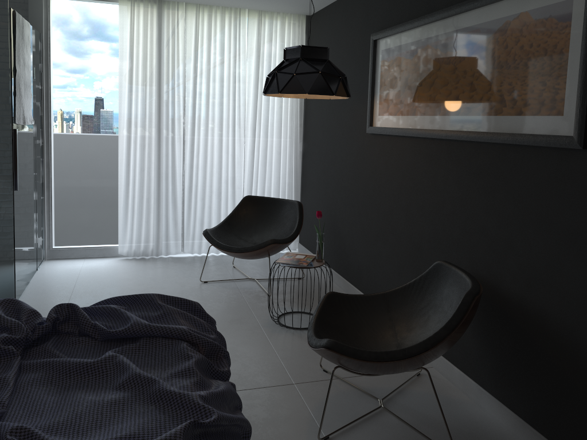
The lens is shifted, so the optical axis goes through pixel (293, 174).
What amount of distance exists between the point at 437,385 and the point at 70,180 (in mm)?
3759

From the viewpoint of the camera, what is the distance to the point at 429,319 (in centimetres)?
259

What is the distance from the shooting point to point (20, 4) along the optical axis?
180 inches

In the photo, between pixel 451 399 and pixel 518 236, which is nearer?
pixel 518 236

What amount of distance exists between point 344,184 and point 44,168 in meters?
2.78

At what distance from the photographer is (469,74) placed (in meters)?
2.66

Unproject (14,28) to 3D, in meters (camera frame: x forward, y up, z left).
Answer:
(3.57, 1.03, 1.97)

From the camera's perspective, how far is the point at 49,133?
4.71m

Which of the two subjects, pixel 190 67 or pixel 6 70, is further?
pixel 190 67

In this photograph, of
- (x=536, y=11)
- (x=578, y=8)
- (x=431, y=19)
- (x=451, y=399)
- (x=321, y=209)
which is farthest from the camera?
(x=321, y=209)

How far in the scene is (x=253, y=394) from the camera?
2.59m

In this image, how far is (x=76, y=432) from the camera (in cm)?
140

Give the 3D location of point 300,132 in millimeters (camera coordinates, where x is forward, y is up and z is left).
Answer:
(5344, 446, -76)

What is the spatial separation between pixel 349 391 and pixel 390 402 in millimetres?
216

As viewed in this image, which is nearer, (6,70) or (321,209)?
(6,70)

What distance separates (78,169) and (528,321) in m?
4.13

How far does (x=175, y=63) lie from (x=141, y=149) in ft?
2.96

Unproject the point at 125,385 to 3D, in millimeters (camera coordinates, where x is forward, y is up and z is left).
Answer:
(1597, -664, 529)

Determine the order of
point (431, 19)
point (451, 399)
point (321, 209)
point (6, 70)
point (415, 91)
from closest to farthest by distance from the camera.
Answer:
point (451, 399) < point (431, 19) < point (415, 91) < point (6, 70) < point (321, 209)

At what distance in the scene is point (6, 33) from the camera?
347 cm

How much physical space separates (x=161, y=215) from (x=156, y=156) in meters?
0.59

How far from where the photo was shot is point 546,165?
7.10 feet

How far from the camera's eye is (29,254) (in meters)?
4.15
